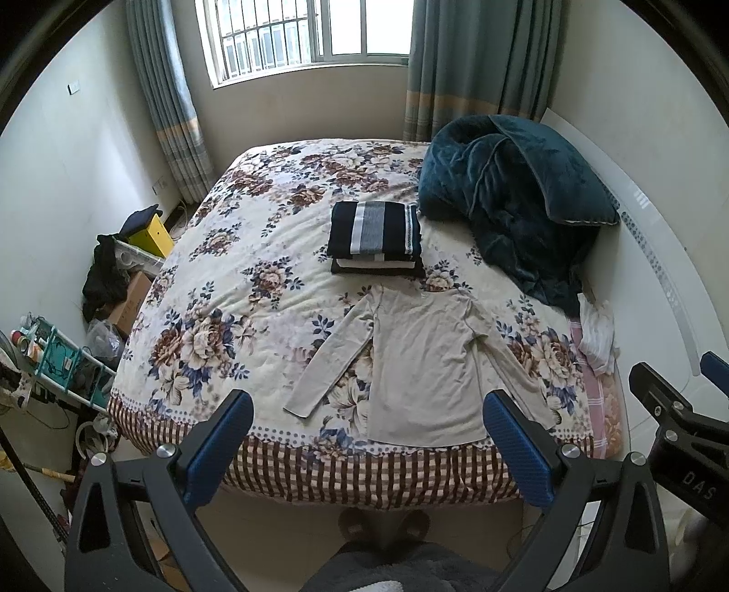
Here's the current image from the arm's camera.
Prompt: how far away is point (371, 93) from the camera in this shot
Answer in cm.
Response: Around 148.7 centimetres.

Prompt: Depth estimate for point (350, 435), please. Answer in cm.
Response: Around 61.8 centimetres.

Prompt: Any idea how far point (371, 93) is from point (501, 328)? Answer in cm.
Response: Around 173.8 centimetres.

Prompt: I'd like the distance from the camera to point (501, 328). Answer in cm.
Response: Around 78.7 centimetres.

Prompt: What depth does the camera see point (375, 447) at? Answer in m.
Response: Around 0.600 metres.

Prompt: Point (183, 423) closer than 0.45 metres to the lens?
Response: No.

